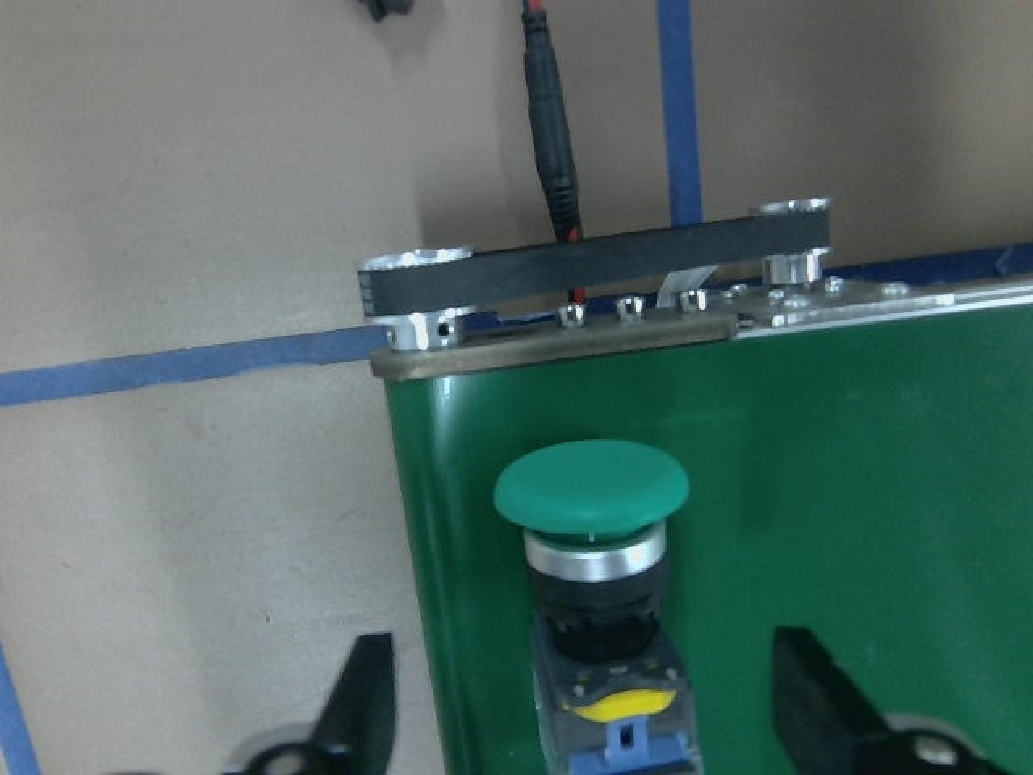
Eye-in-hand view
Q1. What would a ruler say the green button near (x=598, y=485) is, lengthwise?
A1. 4.3 cm

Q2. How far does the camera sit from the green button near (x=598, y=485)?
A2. 16.0 cm

